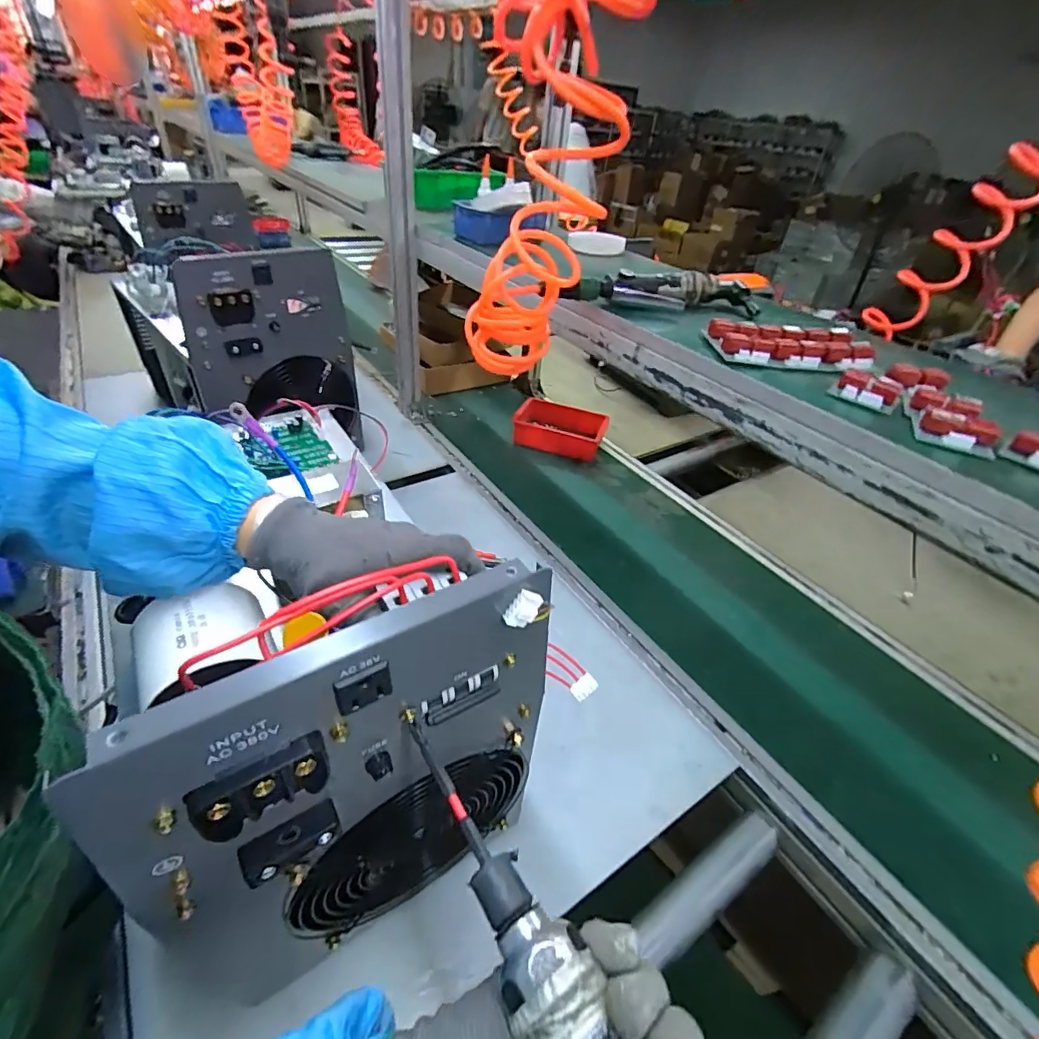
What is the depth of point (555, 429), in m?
1.116
